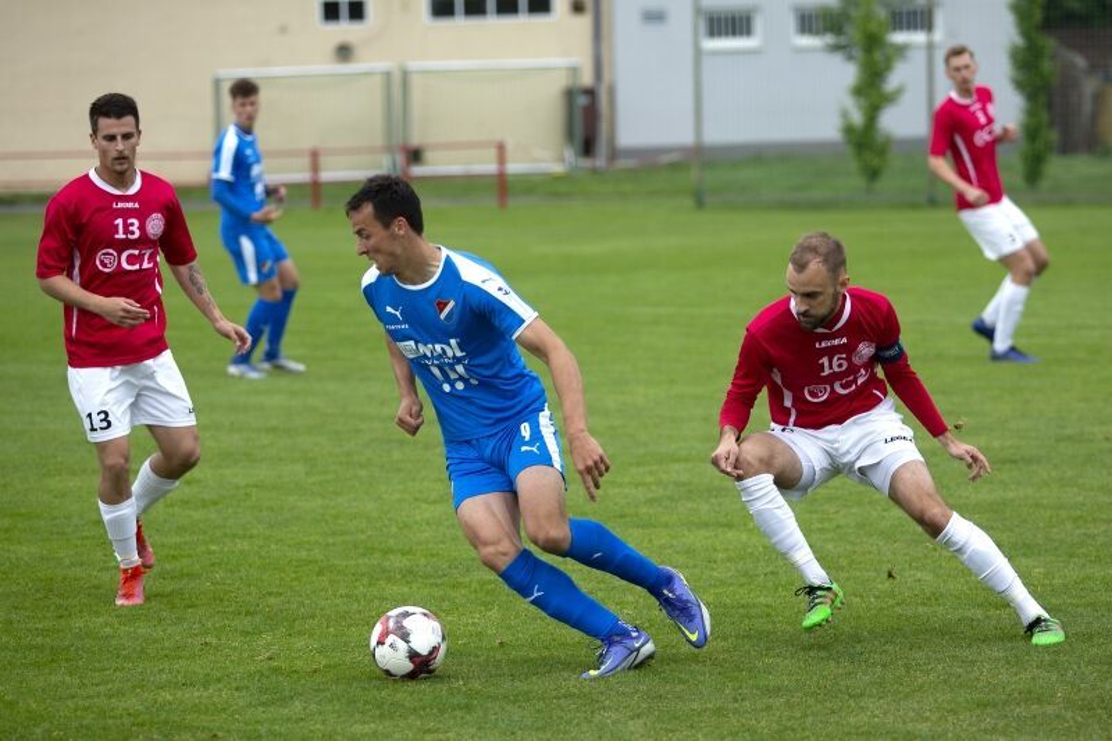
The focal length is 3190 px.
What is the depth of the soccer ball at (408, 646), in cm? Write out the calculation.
Edges: (369, 642), (447, 642)
True size: about 28.8 cm
Size in the image = 447 - 369 = 78 px
Depth = focal length * true size / size in the image = 3190 * 28.8 / 78 = 1177.8 cm
